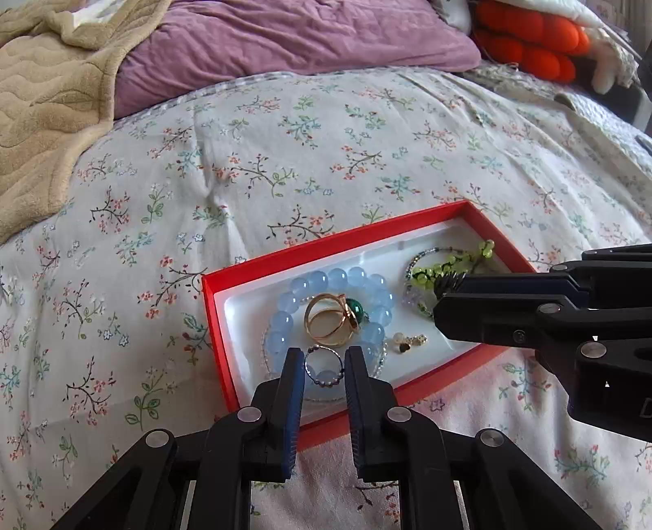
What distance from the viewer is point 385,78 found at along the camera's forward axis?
390 mm

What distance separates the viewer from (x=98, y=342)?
6.96 inches

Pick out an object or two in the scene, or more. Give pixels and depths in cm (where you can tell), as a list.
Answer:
- green bead bracelet (443, 265)
- orange plush (529, 36)
- green stone (354, 309): 14.7 cm
- red box (285, 254): 16.2 cm
- blue bead bracelet (285, 321)
- small earring (409, 341): 14.9 cm

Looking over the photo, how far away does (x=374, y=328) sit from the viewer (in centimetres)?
14.6

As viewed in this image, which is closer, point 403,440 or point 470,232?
point 403,440

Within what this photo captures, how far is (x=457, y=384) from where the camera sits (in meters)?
0.162

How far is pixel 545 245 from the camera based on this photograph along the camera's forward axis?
227mm

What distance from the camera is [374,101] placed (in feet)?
1.112

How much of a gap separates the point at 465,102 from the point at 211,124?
1.156 ft

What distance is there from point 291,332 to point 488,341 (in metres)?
0.093

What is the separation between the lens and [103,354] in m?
0.171

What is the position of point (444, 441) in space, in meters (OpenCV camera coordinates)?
(0.033, 0.046, 0.068)

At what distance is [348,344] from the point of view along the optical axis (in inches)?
5.66

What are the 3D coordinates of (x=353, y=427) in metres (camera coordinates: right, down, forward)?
(0.008, 0.045, 0.079)

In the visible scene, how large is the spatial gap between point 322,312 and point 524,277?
0.322 ft

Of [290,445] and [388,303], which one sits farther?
[388,303]

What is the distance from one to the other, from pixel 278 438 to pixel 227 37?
0.600m

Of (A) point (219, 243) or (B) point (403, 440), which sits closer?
(B) point (403, 440)
